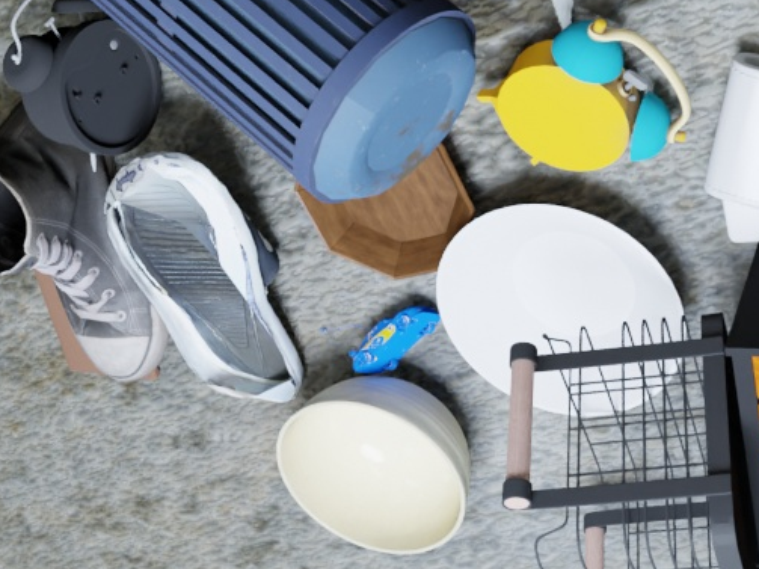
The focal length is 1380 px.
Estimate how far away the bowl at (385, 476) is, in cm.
105.3
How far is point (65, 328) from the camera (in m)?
1.097
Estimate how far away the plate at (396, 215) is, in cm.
94.0
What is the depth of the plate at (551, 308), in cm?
94.4
